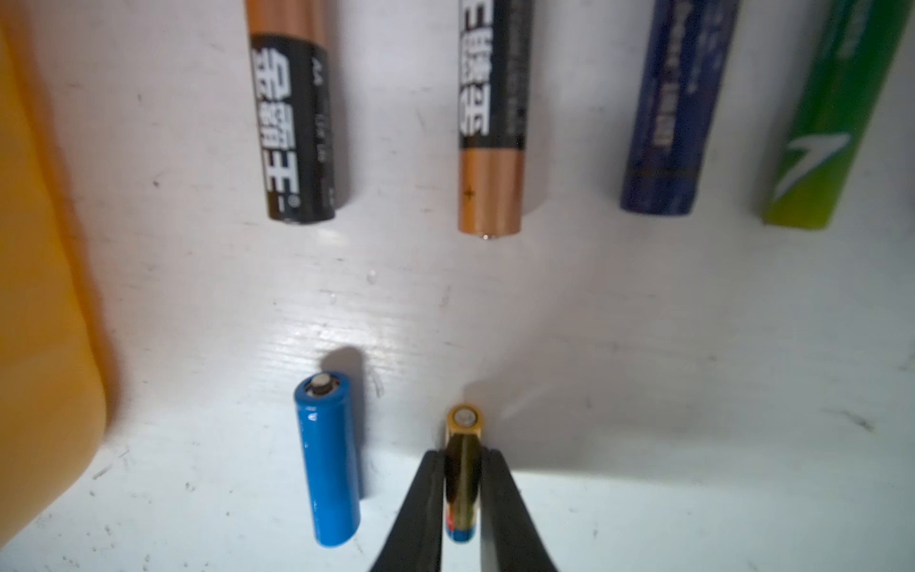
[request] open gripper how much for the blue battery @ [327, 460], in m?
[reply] The blue battery @ [327, 460]: about 0.014 m.
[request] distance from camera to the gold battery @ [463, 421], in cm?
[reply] About 8.6 cm from the camera.
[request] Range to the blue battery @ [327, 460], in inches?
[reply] About 3.4 in.
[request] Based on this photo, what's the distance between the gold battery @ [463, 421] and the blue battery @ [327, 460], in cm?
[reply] Approximately 3.8 cm.
